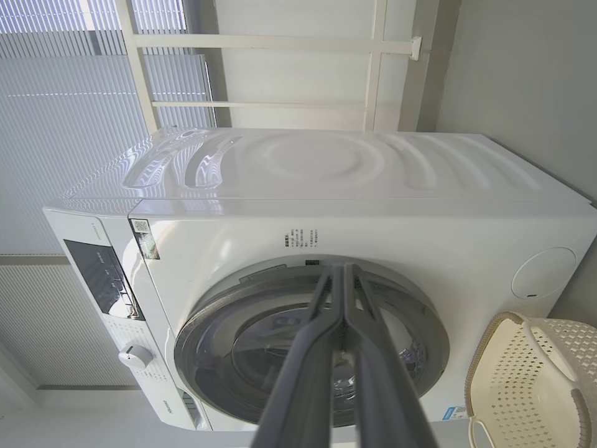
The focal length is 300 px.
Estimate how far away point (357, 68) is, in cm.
108.8
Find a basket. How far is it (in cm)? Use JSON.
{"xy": [542, 397], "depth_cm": 57.7}
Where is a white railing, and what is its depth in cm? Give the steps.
Position in the image: (374, 45)
Endpoints: (130, 66), (380, 66)
Apparent size = 380 - 130 = 250 px
True size ≈ 78.4 cm
Distance = focal length × true size / apparent size = 300 × 78.4 / 250 = 94.1 cm
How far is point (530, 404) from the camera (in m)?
0.58
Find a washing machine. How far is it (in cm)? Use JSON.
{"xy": [202, 229], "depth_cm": 39.4}
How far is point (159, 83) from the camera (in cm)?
102.5
